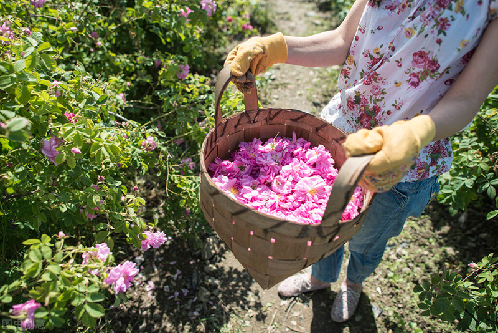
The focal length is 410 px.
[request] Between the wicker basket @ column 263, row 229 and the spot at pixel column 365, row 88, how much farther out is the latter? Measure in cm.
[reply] 27.2 centimetres
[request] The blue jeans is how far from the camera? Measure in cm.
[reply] 125.1 centimetres
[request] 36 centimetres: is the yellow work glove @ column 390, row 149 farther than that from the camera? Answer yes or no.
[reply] Yes
